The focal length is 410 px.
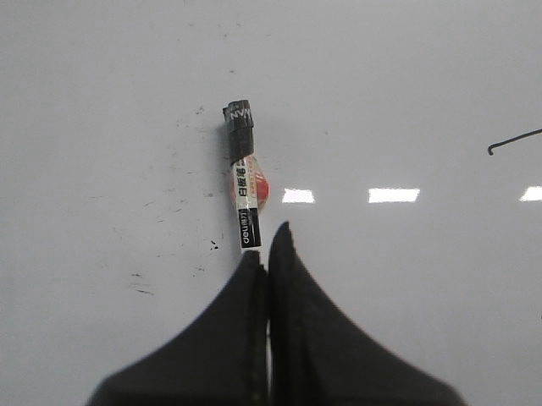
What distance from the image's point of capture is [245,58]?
0.331m

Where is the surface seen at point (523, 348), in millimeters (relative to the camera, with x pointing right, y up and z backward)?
(195, -127, -323)

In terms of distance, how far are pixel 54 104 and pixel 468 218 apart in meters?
0.334

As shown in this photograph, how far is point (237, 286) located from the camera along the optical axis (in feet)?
0.324

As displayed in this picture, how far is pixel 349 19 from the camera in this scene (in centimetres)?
34.0

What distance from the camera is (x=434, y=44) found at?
34.3 centimetres

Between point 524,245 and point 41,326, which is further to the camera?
point 524,245

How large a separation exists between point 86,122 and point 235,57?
125 millimetres

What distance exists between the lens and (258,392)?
0.064m

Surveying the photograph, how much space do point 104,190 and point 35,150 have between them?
0.198ft

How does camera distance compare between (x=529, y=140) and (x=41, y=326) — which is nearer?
(x=41, y=326)

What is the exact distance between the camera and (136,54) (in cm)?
32.6

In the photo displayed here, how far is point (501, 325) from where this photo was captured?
32.5 centimetres

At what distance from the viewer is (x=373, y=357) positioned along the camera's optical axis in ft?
0.223

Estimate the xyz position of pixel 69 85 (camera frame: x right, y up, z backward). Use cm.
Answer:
(-15.5, 7.6, -32.1)

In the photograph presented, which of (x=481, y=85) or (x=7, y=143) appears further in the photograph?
(x=481, y=85)

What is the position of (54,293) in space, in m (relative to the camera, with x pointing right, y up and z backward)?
(-0.160, -0.080, -0.309)

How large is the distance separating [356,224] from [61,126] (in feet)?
0.785

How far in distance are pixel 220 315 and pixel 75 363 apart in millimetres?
282

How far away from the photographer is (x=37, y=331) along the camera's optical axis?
0.307m

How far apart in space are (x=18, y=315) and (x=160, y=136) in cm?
16.7
